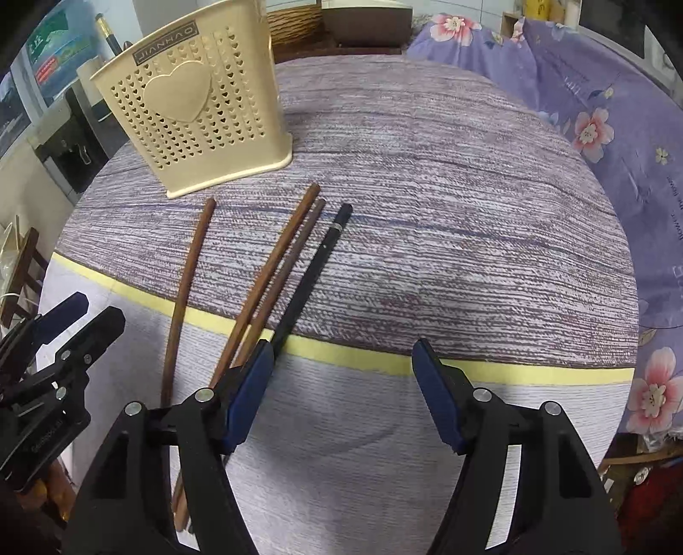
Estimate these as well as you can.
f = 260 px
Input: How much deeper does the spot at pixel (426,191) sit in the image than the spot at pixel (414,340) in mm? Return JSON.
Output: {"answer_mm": 53}
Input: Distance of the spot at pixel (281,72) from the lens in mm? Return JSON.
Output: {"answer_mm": 379}
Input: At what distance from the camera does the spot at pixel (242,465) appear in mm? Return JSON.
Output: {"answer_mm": 103}
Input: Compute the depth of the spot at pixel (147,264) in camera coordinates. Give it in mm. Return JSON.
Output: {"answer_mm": 175}
